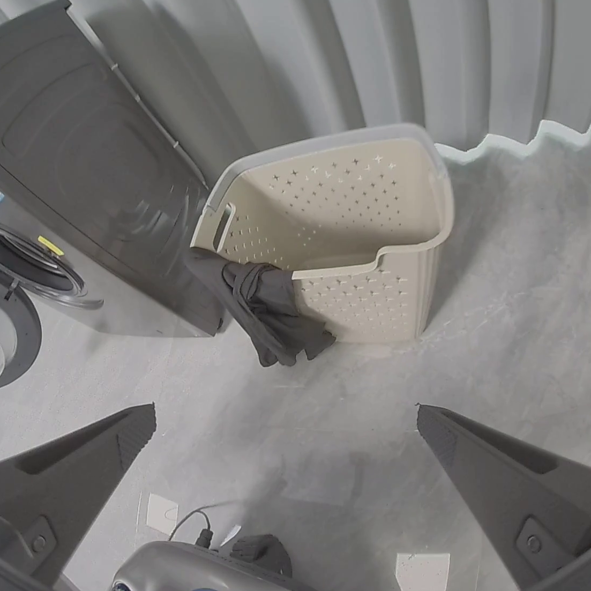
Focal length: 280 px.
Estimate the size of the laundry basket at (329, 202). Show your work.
True span ≈ 32.3 cm
Edge pixels: (301, 310), (349, 131)
Span in pixels = √((349 - 301)² + (310 - 131)²) = 185 px
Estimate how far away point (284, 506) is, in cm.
47.8
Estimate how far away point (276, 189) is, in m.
0.58
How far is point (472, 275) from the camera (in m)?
0.57
